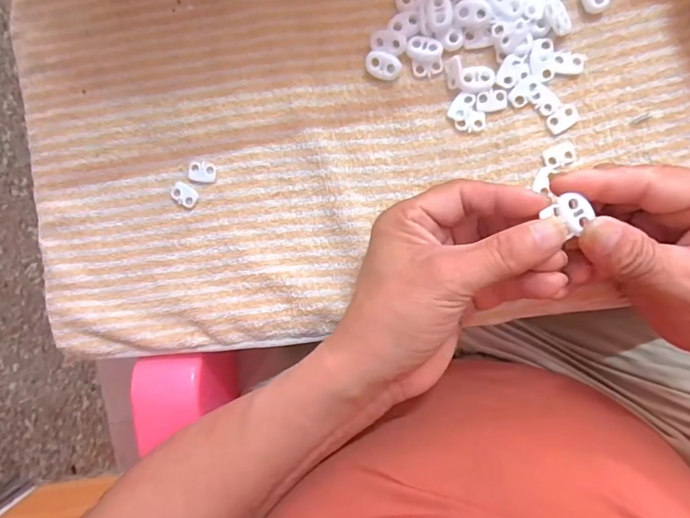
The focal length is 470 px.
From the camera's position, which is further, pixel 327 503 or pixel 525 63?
pixel 525 63

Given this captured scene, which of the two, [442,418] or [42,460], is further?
[42,460]

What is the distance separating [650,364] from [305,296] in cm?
25.5

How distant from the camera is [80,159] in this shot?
315 mm

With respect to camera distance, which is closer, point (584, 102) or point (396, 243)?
point (396, 243)

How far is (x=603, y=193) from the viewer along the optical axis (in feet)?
0.773

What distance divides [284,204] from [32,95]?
0.191 metres

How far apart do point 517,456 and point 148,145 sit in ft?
0.949

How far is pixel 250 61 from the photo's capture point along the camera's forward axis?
30.3cm

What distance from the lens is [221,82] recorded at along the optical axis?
0.306 m

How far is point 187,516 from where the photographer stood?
0.259 metres

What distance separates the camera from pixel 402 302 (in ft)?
0.741

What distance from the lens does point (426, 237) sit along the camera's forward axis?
0.818ft

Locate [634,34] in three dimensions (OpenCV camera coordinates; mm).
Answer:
(174, -135, 295)

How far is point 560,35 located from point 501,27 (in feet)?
0.120

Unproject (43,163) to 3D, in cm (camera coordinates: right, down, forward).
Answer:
(-20.8, -6.6, 31.8)

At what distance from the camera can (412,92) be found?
30.2 cm

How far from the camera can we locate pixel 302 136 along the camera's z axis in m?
0.304

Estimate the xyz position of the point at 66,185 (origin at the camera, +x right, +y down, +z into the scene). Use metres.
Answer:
(-0.190, -0.050, 0.315)

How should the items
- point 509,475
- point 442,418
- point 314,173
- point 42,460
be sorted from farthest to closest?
1. point 42,460
2. point 314,173
3. point 442,418
4. point 509,475

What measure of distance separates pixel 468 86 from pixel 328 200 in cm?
11.0

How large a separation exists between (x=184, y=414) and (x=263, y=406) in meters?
0.091

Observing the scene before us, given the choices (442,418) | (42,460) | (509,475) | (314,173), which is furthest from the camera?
(42,460)
